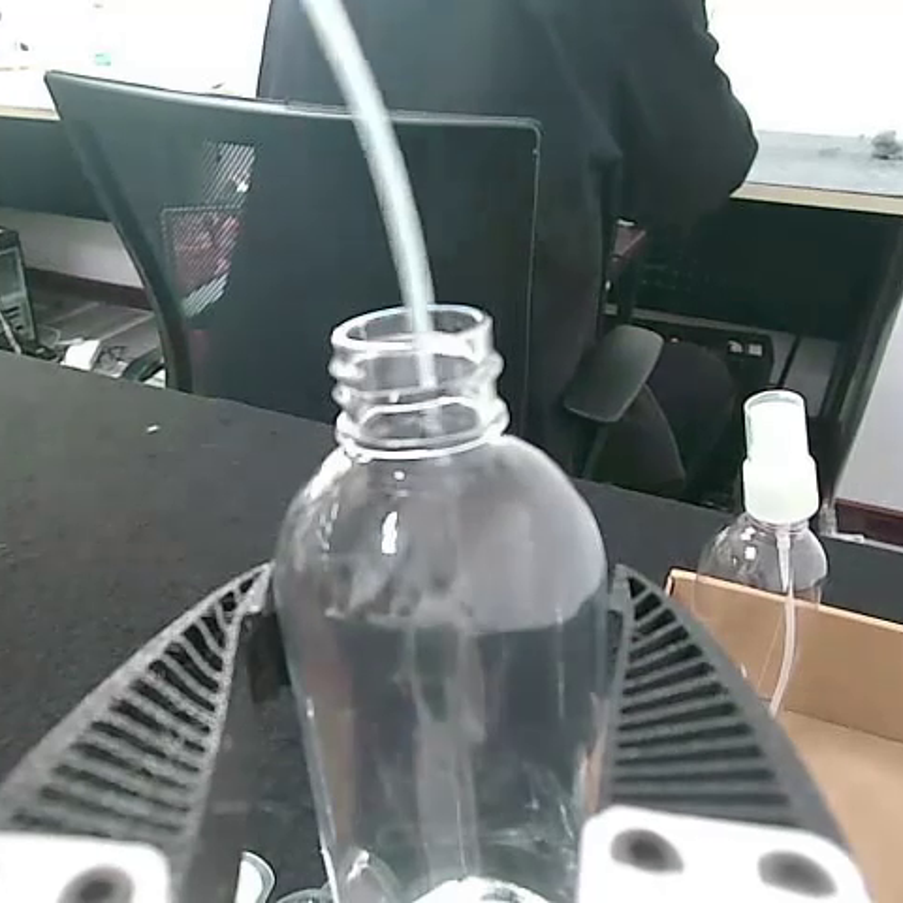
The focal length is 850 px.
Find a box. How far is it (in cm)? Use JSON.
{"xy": [892, 704], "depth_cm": 33.9}
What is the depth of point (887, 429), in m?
1.61
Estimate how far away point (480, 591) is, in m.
0.13
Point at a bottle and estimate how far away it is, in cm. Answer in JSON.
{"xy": [441, 584], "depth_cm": 12.8}
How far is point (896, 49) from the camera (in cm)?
143.0
